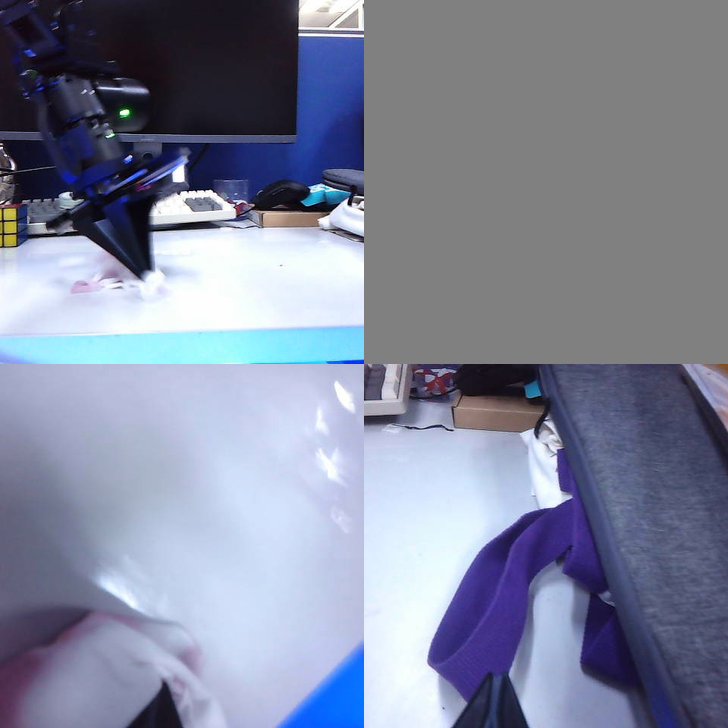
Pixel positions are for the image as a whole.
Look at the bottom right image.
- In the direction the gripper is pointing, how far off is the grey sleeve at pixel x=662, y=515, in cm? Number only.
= 12.6
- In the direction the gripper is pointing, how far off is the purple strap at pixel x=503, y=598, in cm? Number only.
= 10.1
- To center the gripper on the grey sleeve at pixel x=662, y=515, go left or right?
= right
